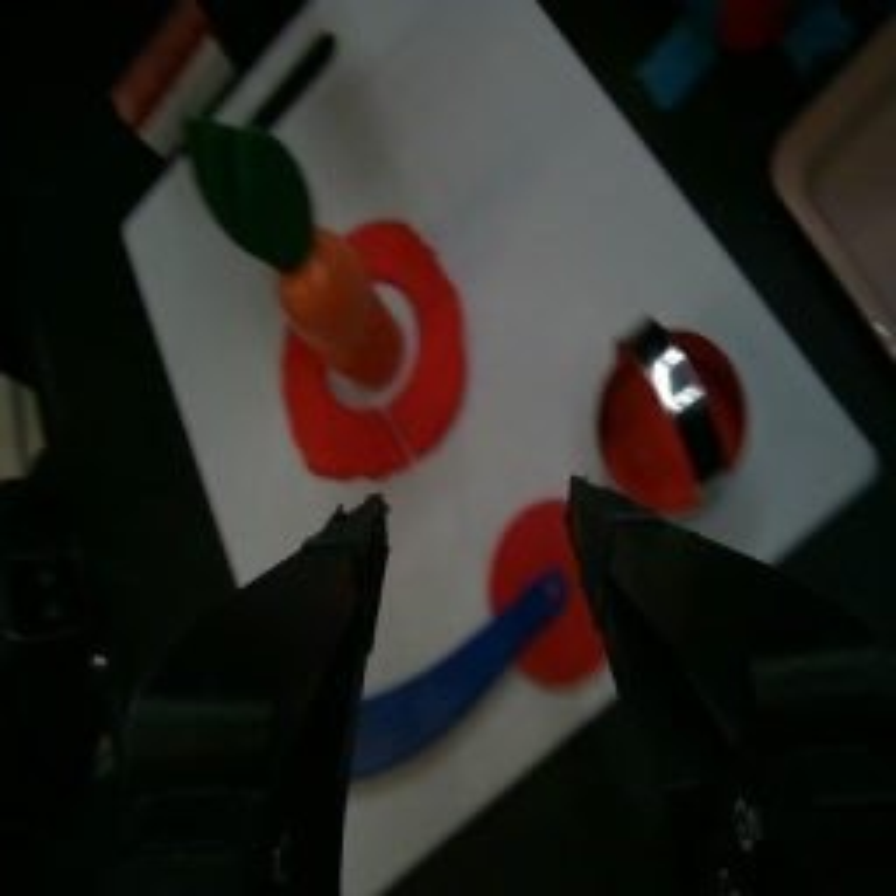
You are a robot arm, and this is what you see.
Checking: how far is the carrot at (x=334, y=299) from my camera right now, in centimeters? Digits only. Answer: 24.0
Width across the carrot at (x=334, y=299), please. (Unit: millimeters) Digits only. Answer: 37
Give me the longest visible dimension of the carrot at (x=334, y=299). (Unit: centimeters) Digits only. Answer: 7.4
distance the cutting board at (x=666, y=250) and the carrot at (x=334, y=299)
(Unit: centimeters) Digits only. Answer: 15.6
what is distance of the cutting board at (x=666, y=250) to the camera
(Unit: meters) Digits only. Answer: 0.259
